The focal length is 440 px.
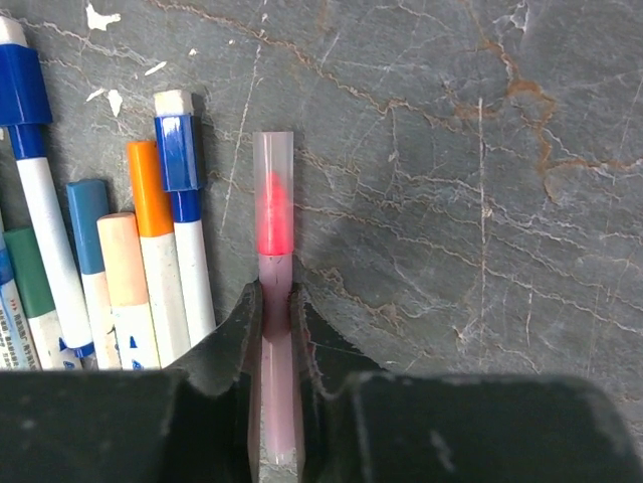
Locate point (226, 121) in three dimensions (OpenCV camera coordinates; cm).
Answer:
(-3.1, -3.9, 13.8)

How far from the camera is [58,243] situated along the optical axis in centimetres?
13.7

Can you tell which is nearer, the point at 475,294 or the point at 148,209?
the point at 148,209

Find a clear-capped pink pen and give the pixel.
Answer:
[273,216]

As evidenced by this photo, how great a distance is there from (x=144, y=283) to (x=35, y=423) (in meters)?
0.116

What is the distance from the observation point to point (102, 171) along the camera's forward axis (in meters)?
0.141

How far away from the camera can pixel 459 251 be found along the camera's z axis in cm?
15.0

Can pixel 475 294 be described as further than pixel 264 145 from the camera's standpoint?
Yes

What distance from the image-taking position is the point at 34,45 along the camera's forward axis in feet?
0.428

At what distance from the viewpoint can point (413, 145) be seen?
0.465ft

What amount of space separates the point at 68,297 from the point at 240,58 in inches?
3.85

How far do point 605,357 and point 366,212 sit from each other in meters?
0.100

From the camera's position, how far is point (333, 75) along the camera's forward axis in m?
0.136

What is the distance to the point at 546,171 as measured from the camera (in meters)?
0.145

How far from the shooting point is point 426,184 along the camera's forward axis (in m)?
0.145

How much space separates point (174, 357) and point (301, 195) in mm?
70

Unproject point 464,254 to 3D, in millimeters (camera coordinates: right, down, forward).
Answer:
(48, 4, 151)
